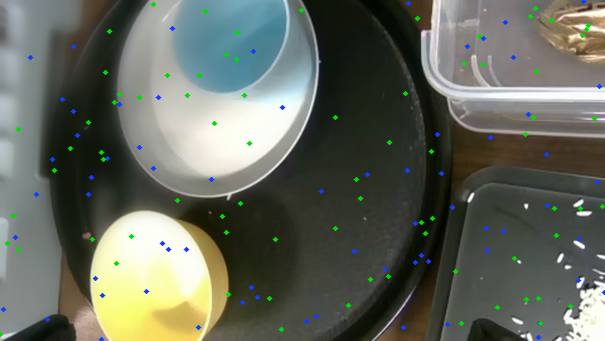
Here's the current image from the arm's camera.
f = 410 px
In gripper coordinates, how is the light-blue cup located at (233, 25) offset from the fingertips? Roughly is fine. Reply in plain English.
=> Go 2 centimetres to the left, 6 centimetres up and 22 centimetres forward.
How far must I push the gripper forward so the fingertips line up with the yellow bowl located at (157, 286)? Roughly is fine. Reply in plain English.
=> About 22 centimetres along the axis.
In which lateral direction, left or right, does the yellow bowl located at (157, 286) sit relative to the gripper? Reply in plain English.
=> left
